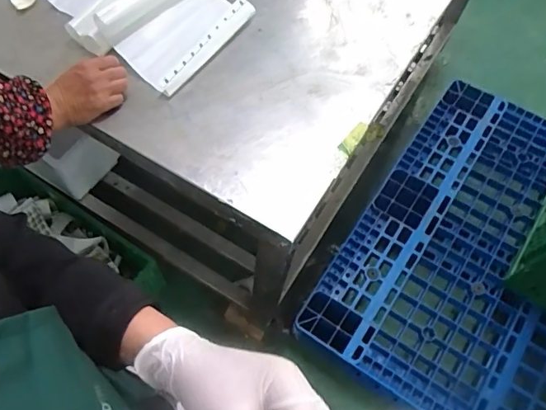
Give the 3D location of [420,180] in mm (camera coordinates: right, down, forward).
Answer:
(433, -73, 1448)

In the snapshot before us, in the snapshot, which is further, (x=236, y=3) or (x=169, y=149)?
(x=236, y=3)

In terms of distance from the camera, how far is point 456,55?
6.063ft

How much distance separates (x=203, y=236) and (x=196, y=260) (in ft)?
0.255

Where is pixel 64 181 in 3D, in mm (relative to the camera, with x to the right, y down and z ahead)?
(-583, -67, 1242)

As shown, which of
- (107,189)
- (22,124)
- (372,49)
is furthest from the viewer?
(107,189)

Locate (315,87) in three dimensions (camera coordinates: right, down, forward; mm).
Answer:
(61, -177, 717)

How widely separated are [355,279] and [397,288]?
0.114 metres

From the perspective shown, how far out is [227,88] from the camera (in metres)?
0.705

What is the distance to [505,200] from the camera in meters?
1.453

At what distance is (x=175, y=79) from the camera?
691 mm

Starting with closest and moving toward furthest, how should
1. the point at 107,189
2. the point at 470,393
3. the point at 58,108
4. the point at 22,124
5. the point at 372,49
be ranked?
1. the point at 22,124
2. the point at 58,108
3. the point at 372,49
4. the point at 470,393
5. the point at 107,189

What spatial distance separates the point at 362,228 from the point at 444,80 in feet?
2.586

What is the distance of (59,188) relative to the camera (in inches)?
52.47

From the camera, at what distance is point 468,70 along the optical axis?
1.848 m

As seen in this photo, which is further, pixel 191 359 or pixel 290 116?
pixel 290 116

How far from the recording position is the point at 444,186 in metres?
1.439

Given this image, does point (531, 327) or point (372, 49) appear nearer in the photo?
point (372, 49)

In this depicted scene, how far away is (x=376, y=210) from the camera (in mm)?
1381

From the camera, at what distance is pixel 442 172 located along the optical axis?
1462 mm

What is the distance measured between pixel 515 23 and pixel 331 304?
1369 mm

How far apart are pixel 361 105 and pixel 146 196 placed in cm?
80.8

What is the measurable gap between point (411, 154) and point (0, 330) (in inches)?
54.47
